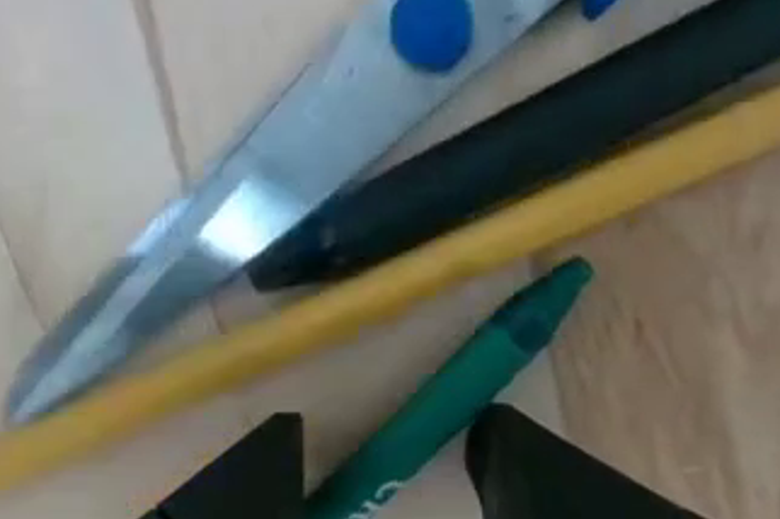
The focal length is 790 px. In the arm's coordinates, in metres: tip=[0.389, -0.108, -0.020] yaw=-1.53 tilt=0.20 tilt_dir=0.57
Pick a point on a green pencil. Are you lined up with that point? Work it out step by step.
Green pencil: pixel (446, 415)
Where the gripper would land: (398, 450)
Error right in the picture ≈ 0.005 m
Error up in the picture ≈ 0.011 m
Picture right, in the arm's axes = (cos(yaw), sin(yaw)) = (cos(-1.53), sin(-1.53)) = (0.041, -0.999)
Picture up, in the arm's axes = (-sin(yaw), cos(yaw)) = (0.999, 0.041)
Move = error right · picture right + error up · picture up = 0.005 · (0.041, -0.999) + 0.011 · (0.999, 0.041) = (0.011, -0.005) m
Goal = tip + move = (0.389, -0.108) + (0.011, -0.005) = (0.400, -0.113) m
Length of the move = √(0.011² + (-0.005)²) = 0.012 m
Lined up (within 0.02 m)? 0.012 < 0.02, so yes
